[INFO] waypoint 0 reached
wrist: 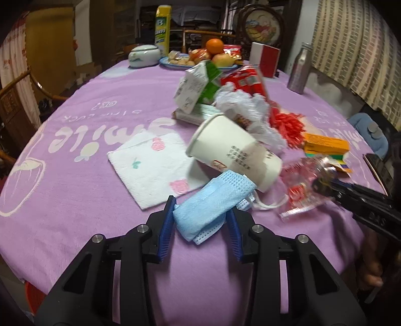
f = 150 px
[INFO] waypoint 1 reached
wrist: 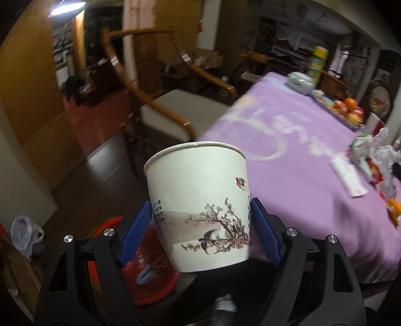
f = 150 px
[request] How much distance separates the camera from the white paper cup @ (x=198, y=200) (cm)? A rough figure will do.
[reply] The depth of the white paper cup @ (x=198, y=200) is 9 centimeters.
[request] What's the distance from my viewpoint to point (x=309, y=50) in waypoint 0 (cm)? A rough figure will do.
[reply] Seen from the camera, point (x=309, y=50) in waypoint 0 lies at a depth of 34 centimeters.
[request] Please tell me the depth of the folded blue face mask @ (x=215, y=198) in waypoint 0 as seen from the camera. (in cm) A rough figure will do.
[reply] Relative to the camera, the folded blue face mask @ (x=215, y=198) in waypoint 0 sits at a depth of 11 centimeters.
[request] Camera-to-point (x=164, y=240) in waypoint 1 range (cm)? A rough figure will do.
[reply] From the lens, point (x=164, y=240) in waypoint 1 is about 10 centimeters away.
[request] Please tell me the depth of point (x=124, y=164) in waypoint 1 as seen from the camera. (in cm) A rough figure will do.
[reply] The picture puts point (x=124, y=164) in waypoint 1 at a depth of 118 centimeters.
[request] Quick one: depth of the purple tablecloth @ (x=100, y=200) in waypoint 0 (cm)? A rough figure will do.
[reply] From where the picture was taken, the purple tablecloth @ (x=100, y=200) in waypoint 0 is about 13 centimeters away.
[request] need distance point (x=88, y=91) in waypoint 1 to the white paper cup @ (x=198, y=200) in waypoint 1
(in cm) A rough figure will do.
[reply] The direct distance between point (x=88, y=91) in waypoint 1 and the white paper cup @ (x=198, y=200) in waypoint 1 works out to 321 centimeters.
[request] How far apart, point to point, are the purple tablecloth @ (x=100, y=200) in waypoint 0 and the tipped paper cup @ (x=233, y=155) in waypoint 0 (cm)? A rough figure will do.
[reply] The distance from the purple tablecloth @ (x=100, y=200) in waypoint 0 to the tipped paper cup @ (x=233, y=155) in waypoint 0 is 14 centimeters.
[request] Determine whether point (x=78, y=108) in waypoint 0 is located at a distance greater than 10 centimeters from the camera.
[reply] yes
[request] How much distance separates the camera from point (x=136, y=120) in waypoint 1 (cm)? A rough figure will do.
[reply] The distance between the camera and point (x=136, y=120) in waypoint 1 comes out to 67 centimeters.
